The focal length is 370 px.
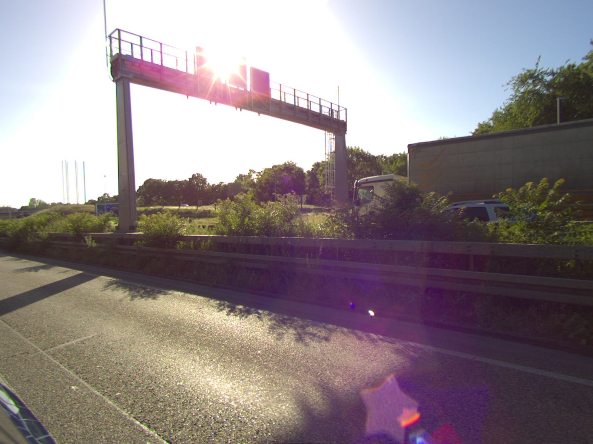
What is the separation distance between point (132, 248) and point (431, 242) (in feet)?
34.8

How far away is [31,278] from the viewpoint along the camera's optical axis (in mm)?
10974

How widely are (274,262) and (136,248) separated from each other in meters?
6.94

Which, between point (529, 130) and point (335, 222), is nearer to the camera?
point (335, 222)

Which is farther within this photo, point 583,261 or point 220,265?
point 220,265

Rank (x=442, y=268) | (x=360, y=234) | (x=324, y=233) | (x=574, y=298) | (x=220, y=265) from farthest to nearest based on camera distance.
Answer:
(x=220, y=265) → (x=324, y=233) → (x=360, y=234) → (x=442, y=268) → (x=574, y=298)

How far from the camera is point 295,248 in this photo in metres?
9.00

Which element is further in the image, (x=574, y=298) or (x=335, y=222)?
(x=335, y=222)

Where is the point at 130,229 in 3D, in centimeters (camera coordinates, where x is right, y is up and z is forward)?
(-679, -32, 1533)

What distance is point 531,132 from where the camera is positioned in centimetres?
1143

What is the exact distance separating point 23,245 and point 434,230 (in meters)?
23.8

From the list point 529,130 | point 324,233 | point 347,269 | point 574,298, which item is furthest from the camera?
point 529,130

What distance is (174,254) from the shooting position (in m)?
11.2

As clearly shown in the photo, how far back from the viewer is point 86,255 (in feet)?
50.6

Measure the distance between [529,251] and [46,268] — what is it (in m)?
15.1

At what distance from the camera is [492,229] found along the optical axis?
5788mm

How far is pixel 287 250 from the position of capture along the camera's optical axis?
29.1ft

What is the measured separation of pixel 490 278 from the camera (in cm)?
516

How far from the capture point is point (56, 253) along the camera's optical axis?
17804 mm

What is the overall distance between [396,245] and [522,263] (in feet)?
6.29

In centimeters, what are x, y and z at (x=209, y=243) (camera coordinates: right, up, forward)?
(-248, -61, 1068)

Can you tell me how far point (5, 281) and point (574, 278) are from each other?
1300 cm

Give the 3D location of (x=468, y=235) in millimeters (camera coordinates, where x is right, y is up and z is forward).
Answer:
(2828, -208, 5981)
